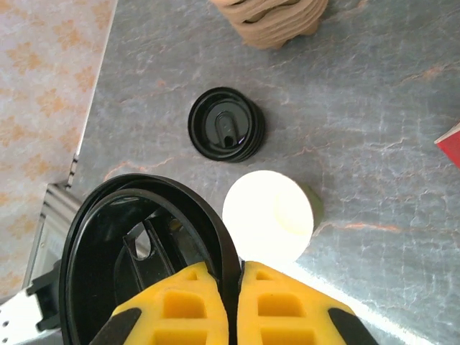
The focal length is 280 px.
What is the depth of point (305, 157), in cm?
34.9
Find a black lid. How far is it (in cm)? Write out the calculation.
Location: (226, 121)
Edge pixels: (194, 104), (257, 149)
Apparent size = sqrt((257 - 194)**2 + (149 - 104)**2) = 77 px
Actual size ~ 9.7 cm
Distance = focal length * actual size / apparent size = 280 * 9.7 / 77 = 35.3 cm
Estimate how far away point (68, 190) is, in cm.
61.8
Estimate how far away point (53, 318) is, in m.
0.342
